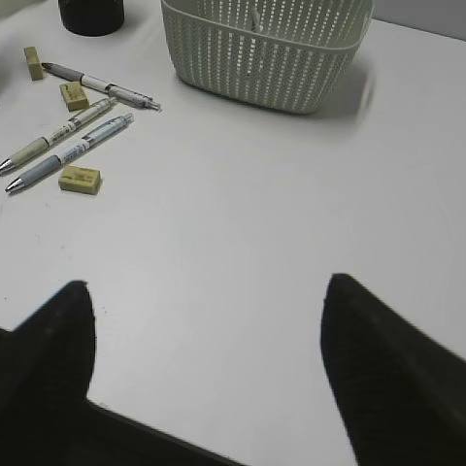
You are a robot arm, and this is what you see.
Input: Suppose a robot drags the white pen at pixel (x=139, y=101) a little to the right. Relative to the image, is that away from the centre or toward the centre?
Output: toward the centre
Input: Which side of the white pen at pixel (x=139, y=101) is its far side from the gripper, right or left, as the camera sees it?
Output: left
